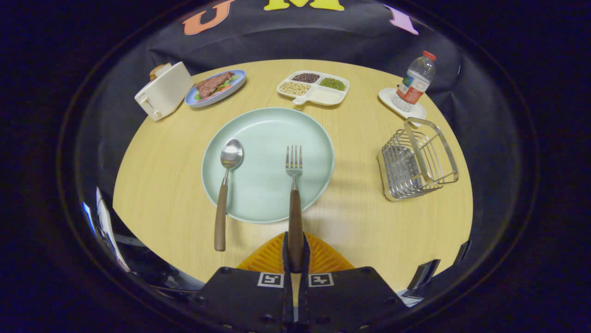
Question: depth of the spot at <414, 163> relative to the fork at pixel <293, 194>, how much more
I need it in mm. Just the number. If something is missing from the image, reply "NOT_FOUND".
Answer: 29

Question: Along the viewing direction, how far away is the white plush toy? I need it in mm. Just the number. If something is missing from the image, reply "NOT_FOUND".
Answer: NOT_FOUND

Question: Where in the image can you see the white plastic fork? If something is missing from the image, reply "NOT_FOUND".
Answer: NOT_FOUND

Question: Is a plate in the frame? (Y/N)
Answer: Y

